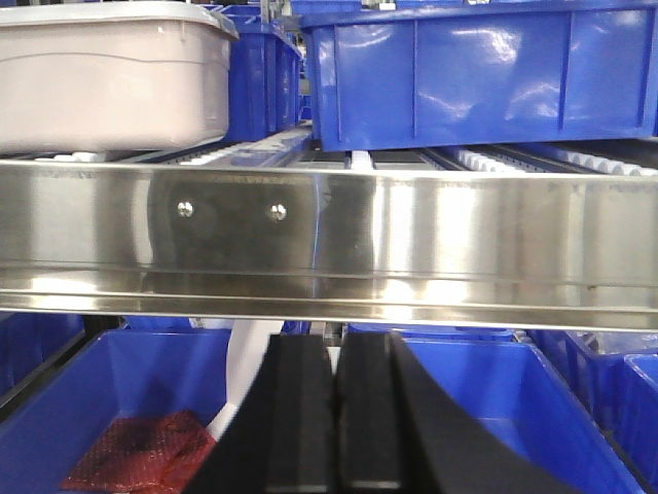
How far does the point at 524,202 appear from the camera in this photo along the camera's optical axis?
299 mm

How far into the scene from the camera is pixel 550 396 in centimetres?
81.5

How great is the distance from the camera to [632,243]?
0.302 metres

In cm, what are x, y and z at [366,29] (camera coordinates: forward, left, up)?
(61.4, -4.7, 24.3)

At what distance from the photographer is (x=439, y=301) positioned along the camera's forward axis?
326 mm

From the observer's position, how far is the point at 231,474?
71 mm

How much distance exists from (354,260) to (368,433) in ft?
0.779

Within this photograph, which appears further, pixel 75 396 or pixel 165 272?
pixel 75 396

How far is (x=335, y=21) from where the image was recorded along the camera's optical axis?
0.606 m

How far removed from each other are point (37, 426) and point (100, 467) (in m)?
0.119

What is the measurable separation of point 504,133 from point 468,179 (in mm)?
395

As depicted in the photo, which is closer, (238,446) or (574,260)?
(238,446)

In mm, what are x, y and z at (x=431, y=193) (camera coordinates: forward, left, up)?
(301, -61, 22)

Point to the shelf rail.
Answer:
(411, 241)

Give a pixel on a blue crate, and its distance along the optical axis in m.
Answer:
(473,73), 0.626 m

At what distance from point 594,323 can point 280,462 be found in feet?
0.985

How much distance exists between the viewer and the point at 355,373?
99 millimetres

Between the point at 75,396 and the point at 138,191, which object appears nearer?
the point at 138,191

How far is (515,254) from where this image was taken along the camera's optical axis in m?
0.310
